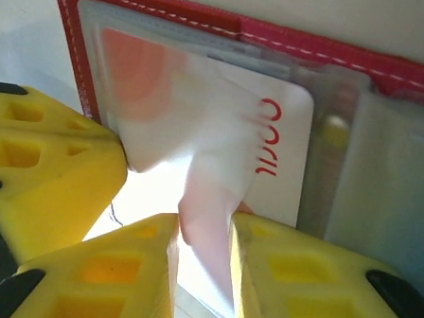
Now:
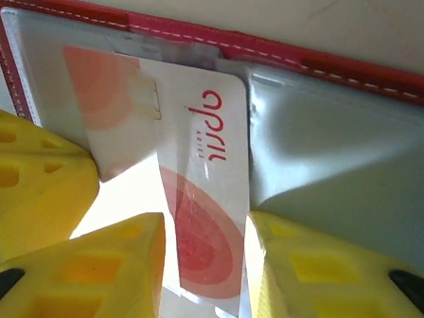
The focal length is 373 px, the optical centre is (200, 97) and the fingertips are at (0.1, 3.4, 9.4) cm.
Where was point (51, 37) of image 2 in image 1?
[134, 36]
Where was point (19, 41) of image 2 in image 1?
[95, 36]
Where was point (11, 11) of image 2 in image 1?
[90, 3]
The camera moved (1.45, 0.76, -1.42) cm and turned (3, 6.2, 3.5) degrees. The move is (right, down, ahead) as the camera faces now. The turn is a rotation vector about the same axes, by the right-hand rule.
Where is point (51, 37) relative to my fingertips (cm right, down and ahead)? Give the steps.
Match in image 1: (134, 36)
Lens distortion: small
With the camera's turn undone = (134, 36) rotated by (-3, -6.2, -3.5) degrees = (89, 60)
Shift in x = 89 − 51 = 38 px
Pixels from centre = 89 − 200 = -111 px
Depth = (focal length × move right − pixels from centre × move ahead) / shift = (373 × 1.45 − (-111) × (-1.42)) / 38 = (540.85 − 157.62) / 38 = 383.23 / 38 = 10.1 cm
Right of the camera = (x − centre x) × depth / focal length = (51 − 200) × 10.1 / 373 = -4.0 cm
Down from the camera = (y − centre y) × depth / focal length = (37 − 97) × 10.1 / 373 = -1.6 cm
From the fingertips = (right, down, depth) − fingertips = (-4.0, -1.6, 10.1) − (0.1, 3.4, 9.4) = (-4.1, -5.0, 0.7) cm
Between the fingers? no
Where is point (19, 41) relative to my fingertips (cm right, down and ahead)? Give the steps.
Match in image 1: (95, 36)
Lens distortion: small
With the camera's turn undone = (95, 36) rotated by (-3, -6.2, -3.5) degrees = (48, 62)
Shift in x = 48 − 19 = 29 px
Pixels from centre = 48 − 200 = -152 px
Depth = (focal length × move right − pixels from centre × move ahead) / shift = (373 × 1.45 − (-152) × (-1.42)) / 29 = (540.85 − 215.84) / 29 = 325.01 / 29 = 11.2 cm
Right of the camera = (x − centre x) × depth / focal length = (19 − 200) × 11.2 / 373 = -5.4 cm
Down from the camera = (y − centre y) × depth / focal length = (41 − 97) × 11.2 / 373 = -1.7 cm
From the fingertips = (right, down, depth) − fingertips = (-5.4, -1.7, 11.2) − (0.1, 3.4, 9.4) = (-5.5, -5.1, 1.8) cm
Between the fingers? no
